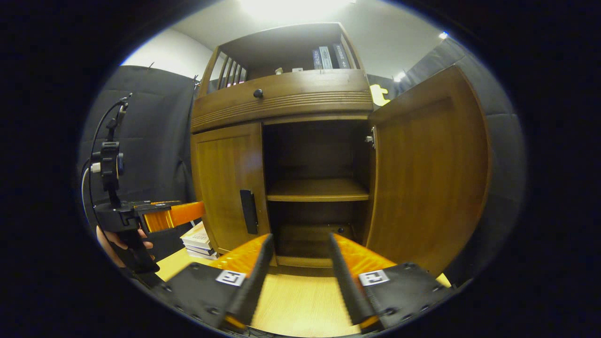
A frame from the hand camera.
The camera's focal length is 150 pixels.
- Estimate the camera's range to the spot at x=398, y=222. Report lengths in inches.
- Roughly 7.9 in.
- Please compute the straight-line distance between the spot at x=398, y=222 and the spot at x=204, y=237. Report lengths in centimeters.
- Roughly 73.1 cm.
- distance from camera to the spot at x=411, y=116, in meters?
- Roughly 0.152 m.
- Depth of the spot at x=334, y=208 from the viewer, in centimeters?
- Roughly 70.3 cm.
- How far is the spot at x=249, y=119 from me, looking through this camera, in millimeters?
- Roughly 355 mm.
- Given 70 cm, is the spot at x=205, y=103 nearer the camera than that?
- Yes.
